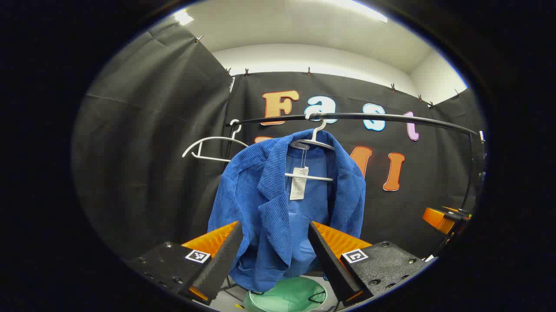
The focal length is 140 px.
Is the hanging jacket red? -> No, it's blue.
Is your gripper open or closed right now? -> It's open.
Are the camera and point (219,210) more than 50 centimeters apart? Yes or no? -> no
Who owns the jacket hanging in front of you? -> I can't tell who owns the jacket from this photo.
The black rail seen at (369,117) and point (320,186): which is further from the camera? Answer in a sentence. -> Point (320,186) is the more distant one.
